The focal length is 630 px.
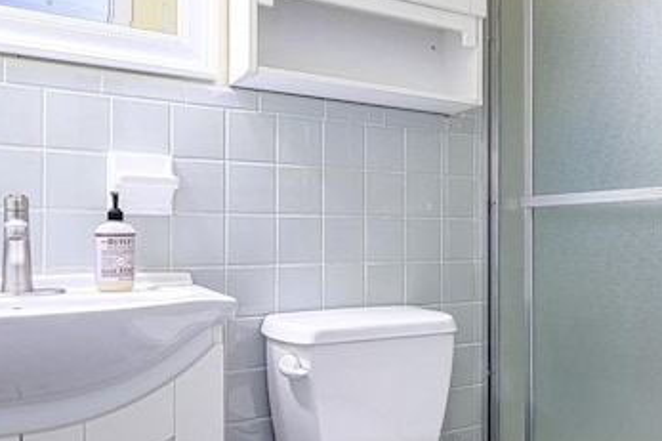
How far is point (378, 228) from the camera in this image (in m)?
1.57

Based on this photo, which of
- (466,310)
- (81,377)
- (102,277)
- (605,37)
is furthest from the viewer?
(466,310)

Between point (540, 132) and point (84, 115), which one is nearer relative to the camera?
point (84, 115)

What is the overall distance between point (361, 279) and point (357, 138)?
34 cm

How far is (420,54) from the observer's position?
64.6 inches

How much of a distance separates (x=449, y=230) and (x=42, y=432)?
3.50 ft

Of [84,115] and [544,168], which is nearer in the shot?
[84,115]

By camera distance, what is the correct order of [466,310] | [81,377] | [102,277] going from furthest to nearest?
[466,310] → [102,277] → [81,377]

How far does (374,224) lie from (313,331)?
392mm

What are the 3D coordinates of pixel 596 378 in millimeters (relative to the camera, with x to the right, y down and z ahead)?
(630, 376, 1437)

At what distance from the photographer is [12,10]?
1273 millimetres

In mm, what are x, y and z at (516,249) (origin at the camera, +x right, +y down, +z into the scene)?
(504, 78, 1675)

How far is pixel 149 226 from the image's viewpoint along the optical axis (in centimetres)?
134

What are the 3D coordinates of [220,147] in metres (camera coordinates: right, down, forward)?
(-0.23, -0.16, 1.41)

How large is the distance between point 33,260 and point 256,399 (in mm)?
531

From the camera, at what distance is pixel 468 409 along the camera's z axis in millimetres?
1688

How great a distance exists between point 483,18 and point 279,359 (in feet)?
3.08

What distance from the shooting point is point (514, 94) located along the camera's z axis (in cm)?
169

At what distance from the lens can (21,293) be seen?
3.75 feet

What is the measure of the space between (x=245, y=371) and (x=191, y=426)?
405mm

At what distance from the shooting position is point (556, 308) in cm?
155

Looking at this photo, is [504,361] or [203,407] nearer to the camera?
[203,407]

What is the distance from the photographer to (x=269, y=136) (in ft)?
4.78
